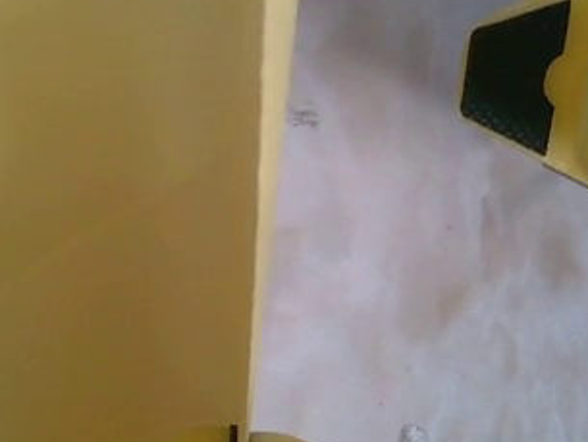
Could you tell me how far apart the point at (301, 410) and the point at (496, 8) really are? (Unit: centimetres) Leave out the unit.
11.7

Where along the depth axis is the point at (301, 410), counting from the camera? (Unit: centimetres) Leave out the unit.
13.1

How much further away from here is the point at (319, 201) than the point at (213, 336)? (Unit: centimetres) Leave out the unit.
2.3

